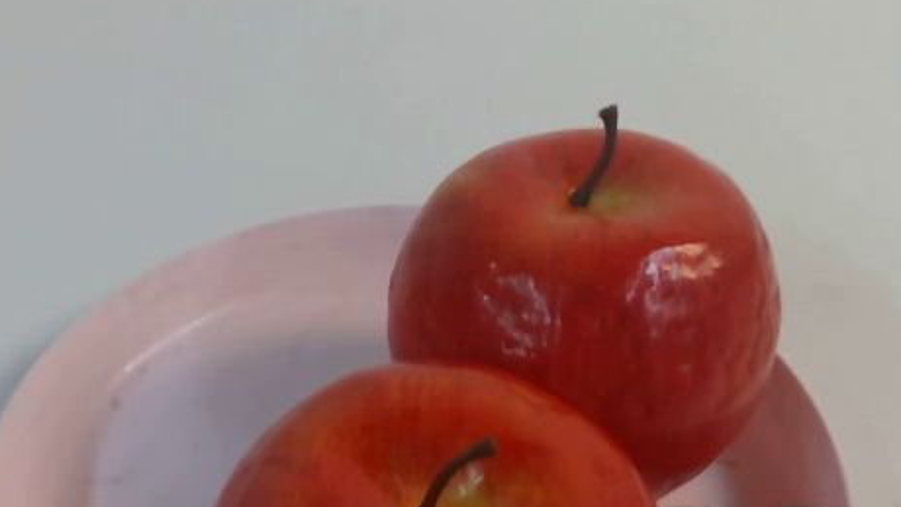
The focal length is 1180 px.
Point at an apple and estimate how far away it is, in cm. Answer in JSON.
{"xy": [594, 265], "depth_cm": 22.0}
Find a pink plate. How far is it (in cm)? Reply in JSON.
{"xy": [124, 431], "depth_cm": 29.5}
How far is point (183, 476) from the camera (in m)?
0.283
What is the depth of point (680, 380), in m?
0.220
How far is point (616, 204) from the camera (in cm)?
23.2
